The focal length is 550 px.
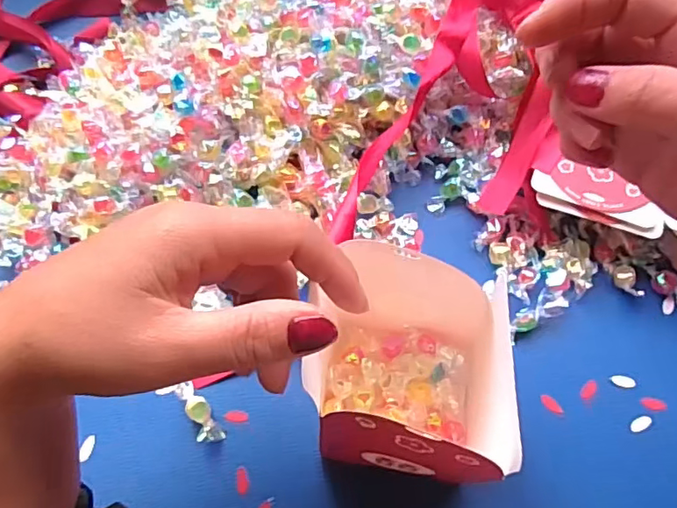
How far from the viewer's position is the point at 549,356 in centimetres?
34.0

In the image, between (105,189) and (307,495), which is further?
(105,189)

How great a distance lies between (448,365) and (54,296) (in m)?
0.214

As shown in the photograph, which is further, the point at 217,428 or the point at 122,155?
the point at 122,155

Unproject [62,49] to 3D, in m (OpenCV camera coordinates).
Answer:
(-0.217, -0.161, 0.433)

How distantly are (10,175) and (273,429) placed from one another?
0.836 feet

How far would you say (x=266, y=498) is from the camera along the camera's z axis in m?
0.305

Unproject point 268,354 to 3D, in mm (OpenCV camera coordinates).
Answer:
(-24, 34, 189)

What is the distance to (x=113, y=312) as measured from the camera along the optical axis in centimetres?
18.3

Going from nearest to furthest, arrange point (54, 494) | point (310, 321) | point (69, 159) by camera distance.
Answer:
point (310, 321), point (54, 494), point (69, 159)

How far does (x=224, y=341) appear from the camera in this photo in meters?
0.185

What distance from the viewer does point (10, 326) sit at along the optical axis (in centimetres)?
18.4

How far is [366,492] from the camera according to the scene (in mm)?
307

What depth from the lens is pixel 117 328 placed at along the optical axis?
18.2 cm

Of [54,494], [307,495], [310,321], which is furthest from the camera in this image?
[307,495]

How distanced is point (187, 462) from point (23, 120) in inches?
10.75

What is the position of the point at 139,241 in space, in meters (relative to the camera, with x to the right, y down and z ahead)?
(-0.070, -0.004, 0.193)

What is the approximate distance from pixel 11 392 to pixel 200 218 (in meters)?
0.086

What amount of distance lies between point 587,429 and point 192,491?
22.9cm

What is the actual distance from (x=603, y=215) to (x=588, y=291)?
51mm

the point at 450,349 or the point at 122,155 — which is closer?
the point at 450,349

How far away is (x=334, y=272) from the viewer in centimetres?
21.8

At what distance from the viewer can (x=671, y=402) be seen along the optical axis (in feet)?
1.074
